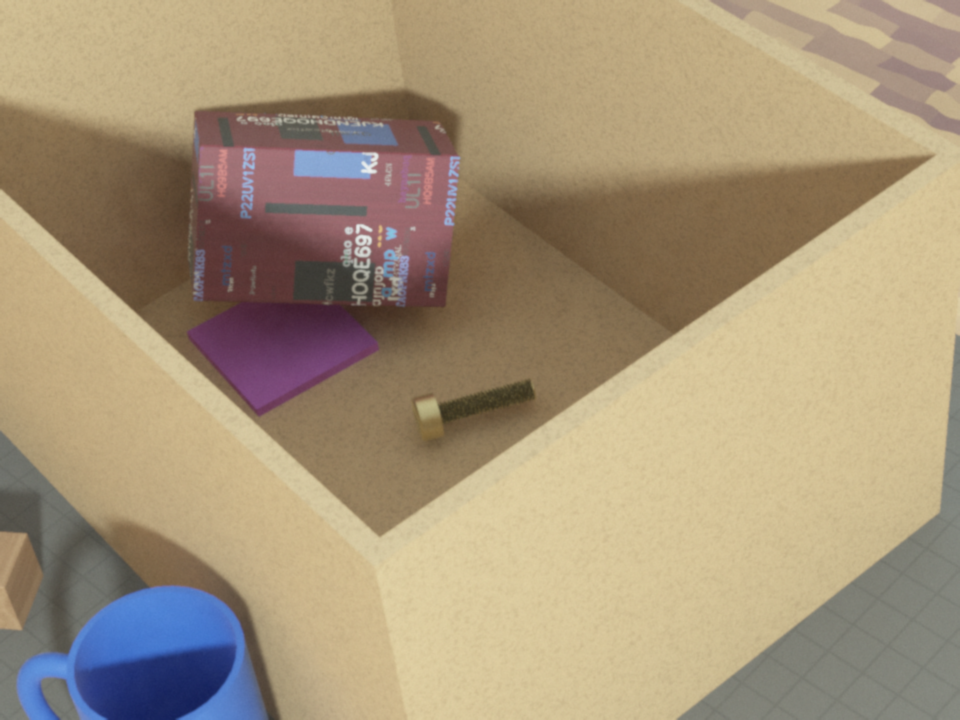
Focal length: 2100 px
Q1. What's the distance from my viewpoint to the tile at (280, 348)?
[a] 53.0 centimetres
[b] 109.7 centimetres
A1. b

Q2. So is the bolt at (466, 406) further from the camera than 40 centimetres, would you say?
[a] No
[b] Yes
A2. b

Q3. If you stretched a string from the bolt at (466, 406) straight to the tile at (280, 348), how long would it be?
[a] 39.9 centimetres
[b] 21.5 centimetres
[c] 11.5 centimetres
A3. c

